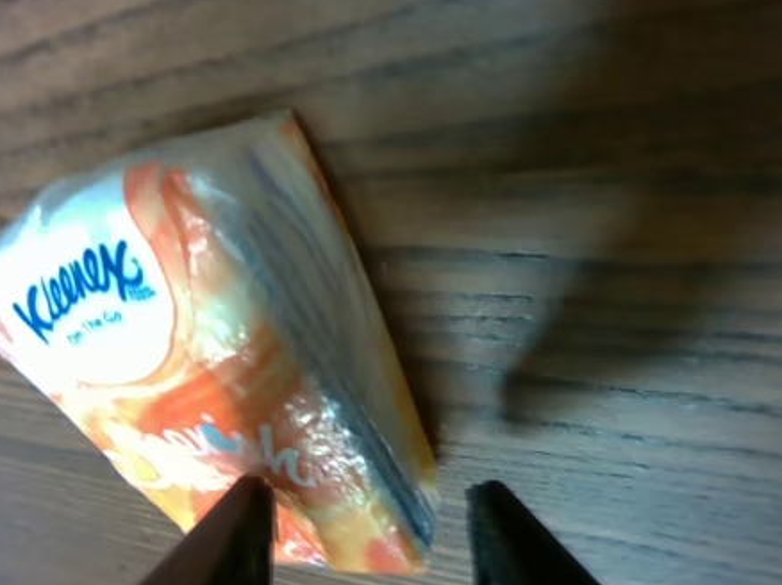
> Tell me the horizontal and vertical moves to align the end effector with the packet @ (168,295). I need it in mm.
left by 27, then up by 42
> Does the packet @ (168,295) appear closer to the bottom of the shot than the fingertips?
no
